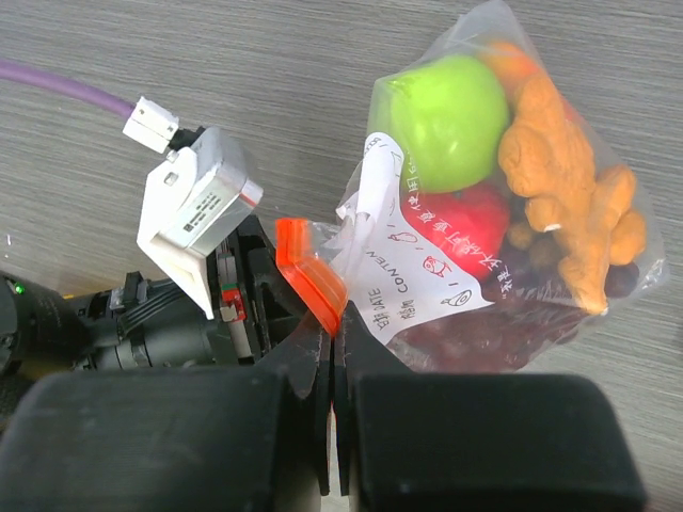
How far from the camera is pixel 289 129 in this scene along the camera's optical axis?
1.188ft

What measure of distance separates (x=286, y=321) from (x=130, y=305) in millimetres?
76

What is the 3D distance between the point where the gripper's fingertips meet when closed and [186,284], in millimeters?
69

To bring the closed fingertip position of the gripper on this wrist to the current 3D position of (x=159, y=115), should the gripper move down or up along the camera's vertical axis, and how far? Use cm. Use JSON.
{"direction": "up", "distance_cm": 7.8}

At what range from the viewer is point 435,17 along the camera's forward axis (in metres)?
0.33

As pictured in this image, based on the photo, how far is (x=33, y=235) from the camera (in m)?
0.42

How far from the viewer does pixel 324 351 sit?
93mm

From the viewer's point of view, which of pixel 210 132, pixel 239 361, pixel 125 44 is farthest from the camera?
pixel 125 44

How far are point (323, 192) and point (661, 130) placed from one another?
0.26 metres

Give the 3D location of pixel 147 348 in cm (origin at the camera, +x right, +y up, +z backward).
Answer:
(-9.3, -4.4, -19.8)

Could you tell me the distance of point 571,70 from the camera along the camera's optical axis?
31.5 cm

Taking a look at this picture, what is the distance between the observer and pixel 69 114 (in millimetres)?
405

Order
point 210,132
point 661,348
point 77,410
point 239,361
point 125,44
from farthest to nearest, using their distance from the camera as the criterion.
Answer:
point 125,44 → point 661,348 → point 239,361 → point 210,132 → point 77,410

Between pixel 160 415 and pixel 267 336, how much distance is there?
0.602ft

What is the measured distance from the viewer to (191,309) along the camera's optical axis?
203 mm

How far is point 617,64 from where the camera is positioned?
30.9 centimetres

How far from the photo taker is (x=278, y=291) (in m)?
0.20

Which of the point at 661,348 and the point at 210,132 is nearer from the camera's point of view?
the point at 210,132

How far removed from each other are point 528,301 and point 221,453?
0.19m

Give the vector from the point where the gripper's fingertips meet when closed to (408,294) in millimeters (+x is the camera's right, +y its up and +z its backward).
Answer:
(30, 2, -23)

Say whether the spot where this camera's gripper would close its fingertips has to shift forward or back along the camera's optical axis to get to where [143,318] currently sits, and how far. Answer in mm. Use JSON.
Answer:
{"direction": "forward", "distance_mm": 51}

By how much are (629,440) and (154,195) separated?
37.6 cm

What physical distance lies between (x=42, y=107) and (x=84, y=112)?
0.165ft

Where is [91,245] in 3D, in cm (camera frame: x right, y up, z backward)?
(-24.8, 0.9, -40.8)

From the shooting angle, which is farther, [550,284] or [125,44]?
[125,44]

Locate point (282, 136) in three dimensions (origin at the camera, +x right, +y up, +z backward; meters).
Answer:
(-0.053, 0.104, -0.364)

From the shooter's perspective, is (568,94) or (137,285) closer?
(137,285)
